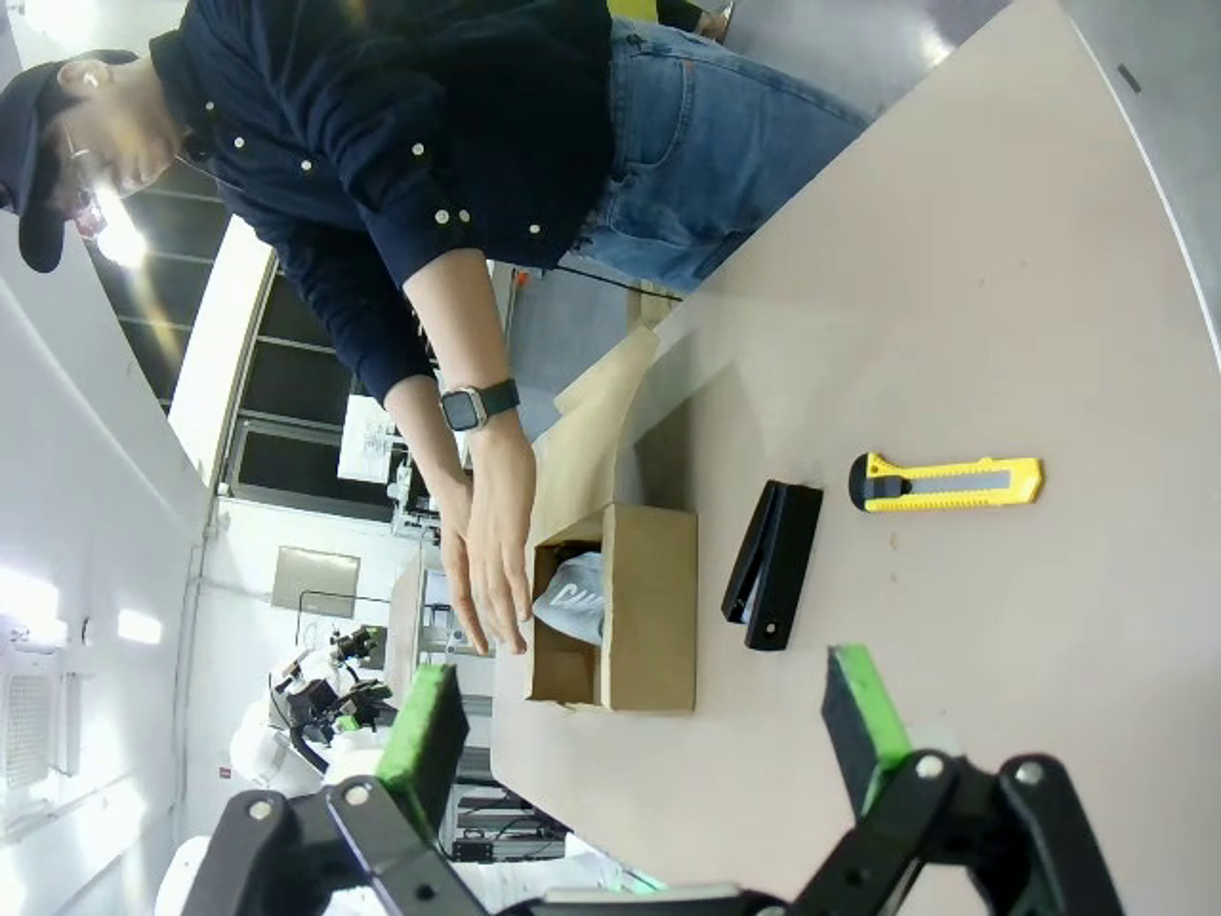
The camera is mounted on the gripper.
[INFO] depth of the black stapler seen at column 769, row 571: 47 centimeters
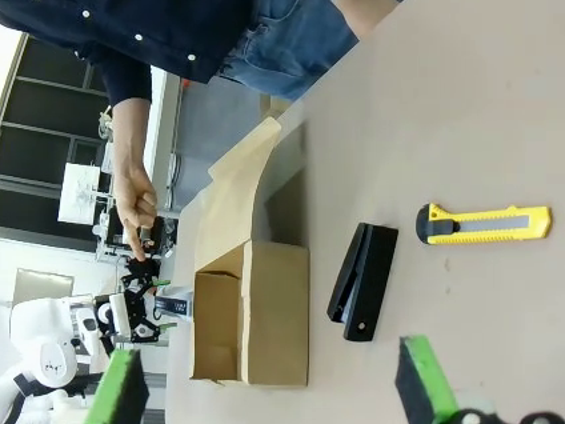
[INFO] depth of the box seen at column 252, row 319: 58 centimeters
